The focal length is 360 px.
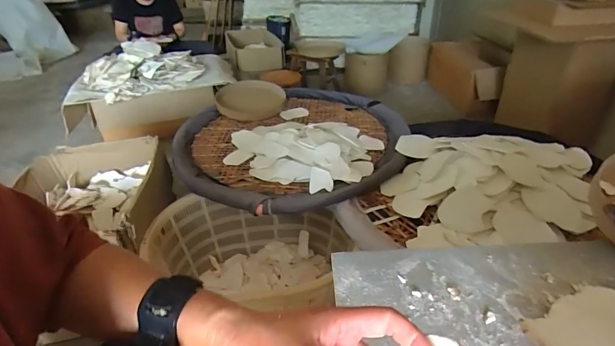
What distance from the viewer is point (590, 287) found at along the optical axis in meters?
0.462

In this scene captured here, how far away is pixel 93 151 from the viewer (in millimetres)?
1378

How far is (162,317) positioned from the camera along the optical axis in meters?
0.276

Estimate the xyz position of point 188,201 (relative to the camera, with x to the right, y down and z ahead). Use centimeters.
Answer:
(-37.7, 8.9, 115.7)

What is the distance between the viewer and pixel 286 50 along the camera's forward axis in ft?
9.117

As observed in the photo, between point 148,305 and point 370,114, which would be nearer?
point 148,305

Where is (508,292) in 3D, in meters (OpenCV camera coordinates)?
(0.255, 0.152, 0.464)

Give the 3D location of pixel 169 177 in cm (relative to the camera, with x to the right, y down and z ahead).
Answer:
(-56.9, 1.7, 150.5)

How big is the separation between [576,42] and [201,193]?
148.3cm

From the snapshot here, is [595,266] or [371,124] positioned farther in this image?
[371,124]

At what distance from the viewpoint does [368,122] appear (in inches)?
56.96

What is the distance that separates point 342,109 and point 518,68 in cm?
76.8

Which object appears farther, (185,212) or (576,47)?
(576,47)

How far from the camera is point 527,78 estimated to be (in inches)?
61.43

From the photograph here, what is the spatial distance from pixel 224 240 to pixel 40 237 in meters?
0.964

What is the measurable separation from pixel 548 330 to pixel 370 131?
1099 mm

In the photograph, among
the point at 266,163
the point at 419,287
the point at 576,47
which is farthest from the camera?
the point at 576,47

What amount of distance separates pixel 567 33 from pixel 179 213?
154.7 cm

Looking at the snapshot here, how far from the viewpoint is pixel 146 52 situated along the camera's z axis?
87.71 inches

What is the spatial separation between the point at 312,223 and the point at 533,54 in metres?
1.151

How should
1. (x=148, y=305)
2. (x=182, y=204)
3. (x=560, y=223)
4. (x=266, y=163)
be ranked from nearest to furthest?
(x=148, y=305)
(x=560, y=223)
(x=182, y=204)
(x=266, y=163)

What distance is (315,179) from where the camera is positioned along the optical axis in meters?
1.097

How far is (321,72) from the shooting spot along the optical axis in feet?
9.189
